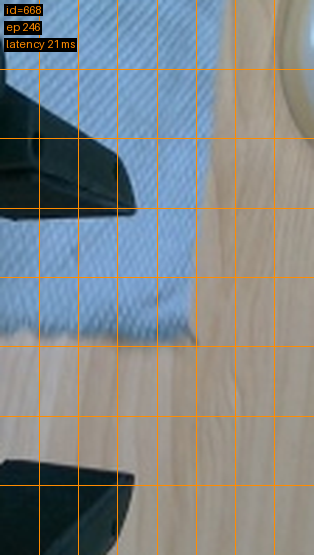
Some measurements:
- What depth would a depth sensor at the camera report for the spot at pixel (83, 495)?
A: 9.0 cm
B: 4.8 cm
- A
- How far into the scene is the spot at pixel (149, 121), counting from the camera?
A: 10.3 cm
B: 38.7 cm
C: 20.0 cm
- C
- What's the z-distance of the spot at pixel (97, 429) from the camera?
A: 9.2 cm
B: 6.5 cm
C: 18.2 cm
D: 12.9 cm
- C
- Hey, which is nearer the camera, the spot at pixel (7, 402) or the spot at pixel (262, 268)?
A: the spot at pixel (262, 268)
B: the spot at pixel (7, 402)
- B
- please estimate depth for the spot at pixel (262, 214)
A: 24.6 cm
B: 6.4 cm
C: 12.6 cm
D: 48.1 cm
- A
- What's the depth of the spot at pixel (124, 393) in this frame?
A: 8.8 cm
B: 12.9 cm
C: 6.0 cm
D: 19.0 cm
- D
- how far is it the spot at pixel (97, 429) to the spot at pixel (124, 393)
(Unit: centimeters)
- 1.5 cm
